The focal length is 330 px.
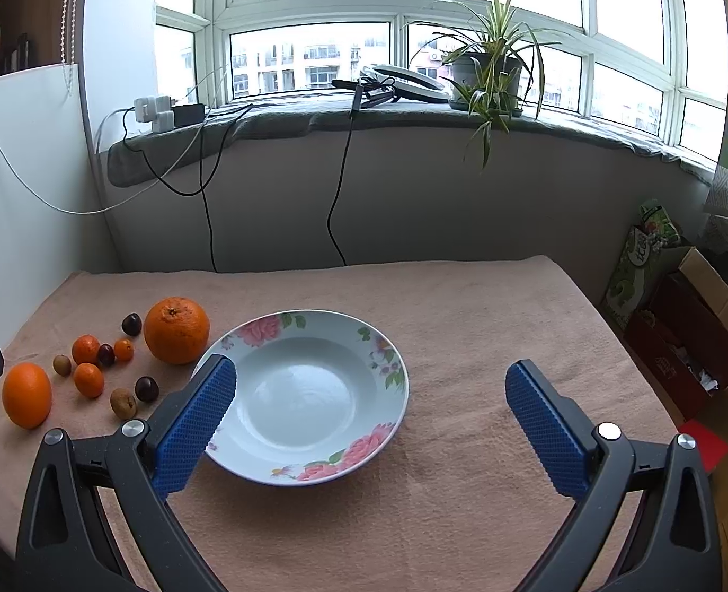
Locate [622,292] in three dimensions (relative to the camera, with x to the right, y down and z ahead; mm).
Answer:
(648, 7, 631)

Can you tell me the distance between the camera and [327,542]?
170 mm

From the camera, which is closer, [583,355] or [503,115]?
[583,355]

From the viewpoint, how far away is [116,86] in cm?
45.0

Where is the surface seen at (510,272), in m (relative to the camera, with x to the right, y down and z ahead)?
(0.201, -0.029, 0.417)

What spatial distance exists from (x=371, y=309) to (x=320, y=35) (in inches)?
46.35

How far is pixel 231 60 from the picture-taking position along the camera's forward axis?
97.3cm

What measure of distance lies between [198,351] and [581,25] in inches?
70.75

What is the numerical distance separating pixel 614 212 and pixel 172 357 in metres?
0.84

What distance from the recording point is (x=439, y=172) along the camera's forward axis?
503 millimetres

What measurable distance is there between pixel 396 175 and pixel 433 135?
9.3 cm

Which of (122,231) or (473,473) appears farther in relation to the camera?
(122,231)

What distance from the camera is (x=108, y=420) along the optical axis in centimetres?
22.9

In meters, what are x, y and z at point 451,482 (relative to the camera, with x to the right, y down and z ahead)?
(0.062, 0.136, 0.203)

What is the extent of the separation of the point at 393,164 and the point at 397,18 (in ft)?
2.96

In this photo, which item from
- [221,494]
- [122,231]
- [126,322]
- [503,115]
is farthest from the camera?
[122,231]

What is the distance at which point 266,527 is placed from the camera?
0.18m

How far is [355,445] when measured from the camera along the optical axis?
8.47 inches

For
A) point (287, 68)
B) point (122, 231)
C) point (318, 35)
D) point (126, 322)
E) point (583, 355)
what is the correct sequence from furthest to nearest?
1. point (287, 68)
2. point (318, 35)
3. point (122, 231)
4. point (126, 322)
5. point (583, 355)

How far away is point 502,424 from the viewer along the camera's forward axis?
23.8 cm

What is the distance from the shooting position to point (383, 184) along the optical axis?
1.672 feet

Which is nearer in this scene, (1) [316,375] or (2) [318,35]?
(1) [316,375]

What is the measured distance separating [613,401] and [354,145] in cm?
48.7
